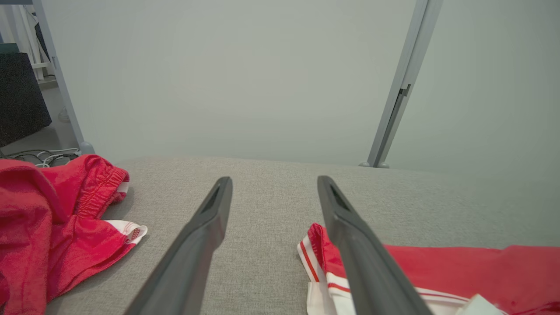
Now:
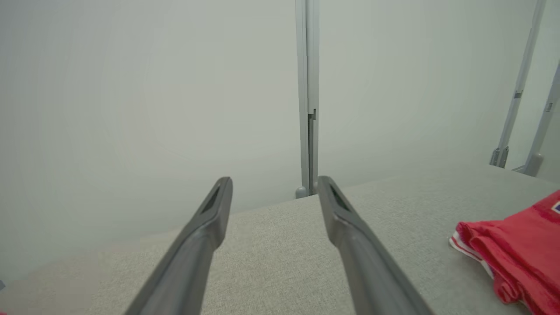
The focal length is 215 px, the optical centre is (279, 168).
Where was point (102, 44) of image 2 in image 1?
out of view
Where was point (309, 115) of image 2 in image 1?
[401, 90]
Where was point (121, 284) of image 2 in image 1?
[215, 182]
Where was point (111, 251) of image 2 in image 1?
[204, 158]
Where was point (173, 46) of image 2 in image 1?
out of view
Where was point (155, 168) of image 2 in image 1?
[241, 105]
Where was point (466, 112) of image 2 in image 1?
out of view
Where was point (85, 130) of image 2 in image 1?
[194, 55]
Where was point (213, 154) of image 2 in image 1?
[294, 106]
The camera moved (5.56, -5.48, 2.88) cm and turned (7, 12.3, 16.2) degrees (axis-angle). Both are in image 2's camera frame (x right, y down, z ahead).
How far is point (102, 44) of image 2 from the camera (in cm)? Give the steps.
In image 1: out of view, so can't triangulate
Estimated depth ~ 46.3 cm
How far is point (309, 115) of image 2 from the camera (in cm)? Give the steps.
In image 1: (401, 90)
Lens distortion: small
Corrected for the turn = (401, 90) rotated by (-7, -12.3, -16.2) degrees = (324, 102)
Shift in x = 324 - 309 = 15 px
Pixels from centre = 324 - 279 = 45 px
Depth = (focal length * move right - pixels from centre * move ahead) / shift = (215 * 5.56 - 45 * 2.88) / 15 = (1195.4 - 129.6) / 15 = 1065.8 / 15 = 71.1 cm
